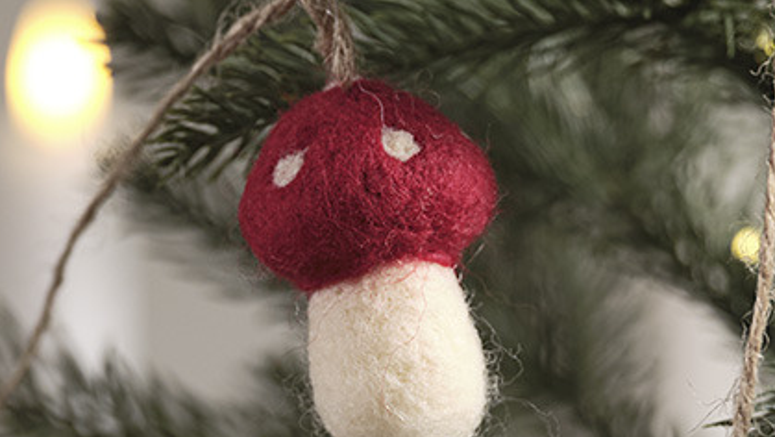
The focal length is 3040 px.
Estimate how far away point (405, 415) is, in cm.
48.9
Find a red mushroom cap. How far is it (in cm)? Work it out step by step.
Location: (363, 187)
Edges: (241, 206), (491, 169)
Span in the image = sqrt((491 - 241)^2 + (206 - 169)^2) = 253 px
Actual span: about 4.1 cm
Distance from the camera = focal length * actual span / span in the image = 3040 * 4.1 / 253 = 49.3 cm
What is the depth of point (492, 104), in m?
0.649
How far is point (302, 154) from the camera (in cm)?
49.6
